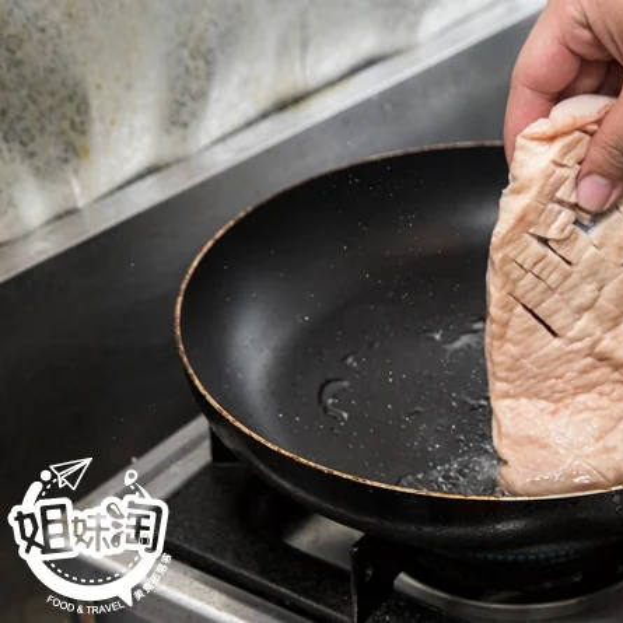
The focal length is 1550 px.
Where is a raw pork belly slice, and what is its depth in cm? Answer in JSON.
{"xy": [571, 322], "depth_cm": 68.8}
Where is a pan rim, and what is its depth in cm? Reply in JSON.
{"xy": [508, 499], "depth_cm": 58.5}
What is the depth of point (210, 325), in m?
0.737
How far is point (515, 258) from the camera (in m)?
0.675
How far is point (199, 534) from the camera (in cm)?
69.1
